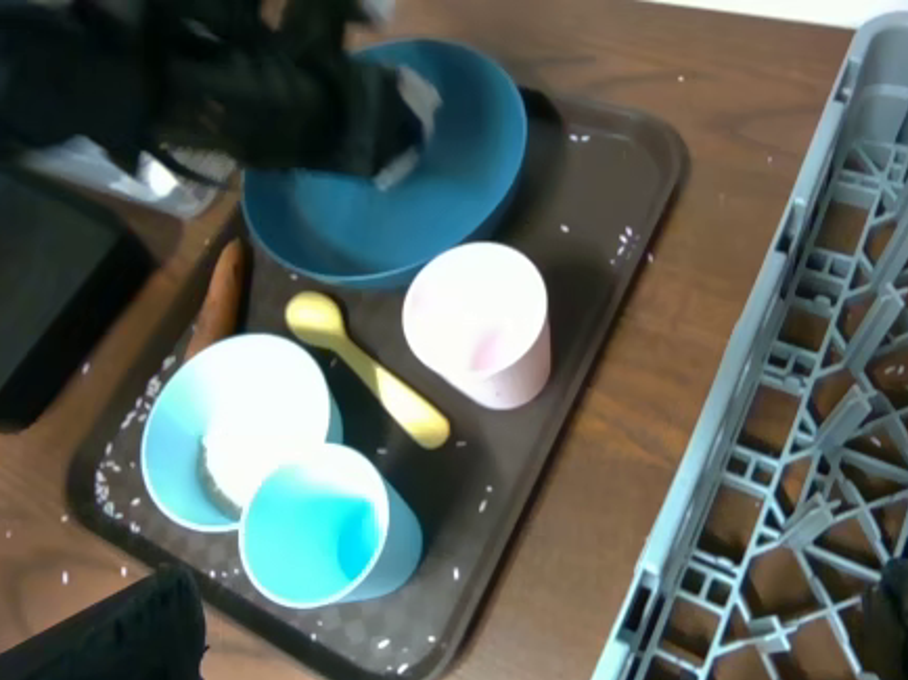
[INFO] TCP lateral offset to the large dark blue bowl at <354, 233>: 0.125m to the left.
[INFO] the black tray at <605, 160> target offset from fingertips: 0.055m to the right, 0.010m up and 0.423m forward.
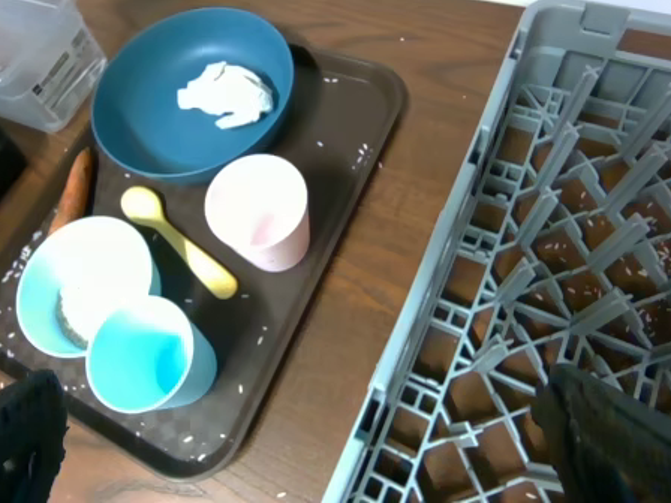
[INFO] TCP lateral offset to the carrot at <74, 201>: 0.214m to the left.
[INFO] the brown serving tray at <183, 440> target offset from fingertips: 0.087m to the left, 0.234m down and 0.203m forward.
